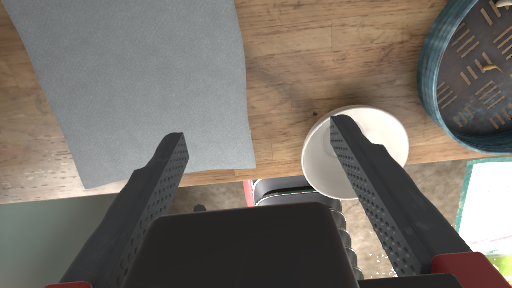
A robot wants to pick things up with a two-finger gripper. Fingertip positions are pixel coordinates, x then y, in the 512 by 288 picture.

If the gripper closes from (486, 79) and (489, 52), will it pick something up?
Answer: Yes

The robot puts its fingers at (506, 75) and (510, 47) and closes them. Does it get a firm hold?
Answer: No

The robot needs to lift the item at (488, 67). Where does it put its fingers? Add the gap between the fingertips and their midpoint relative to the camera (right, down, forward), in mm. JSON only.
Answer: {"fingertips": [[483, 77], [492, 56]], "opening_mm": 30, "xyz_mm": [333, -110, 429]}

